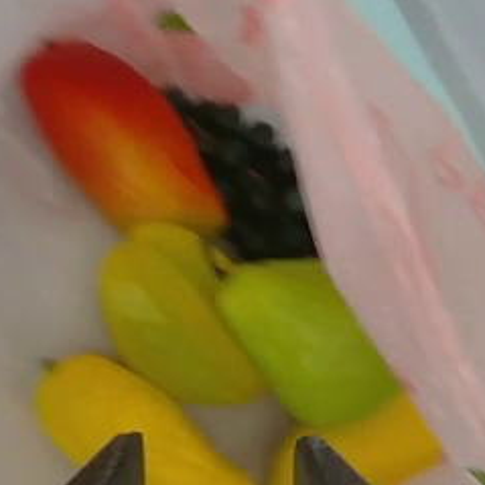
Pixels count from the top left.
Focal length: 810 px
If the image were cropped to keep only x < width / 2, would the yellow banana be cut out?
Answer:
no
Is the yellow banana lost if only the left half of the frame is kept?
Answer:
no
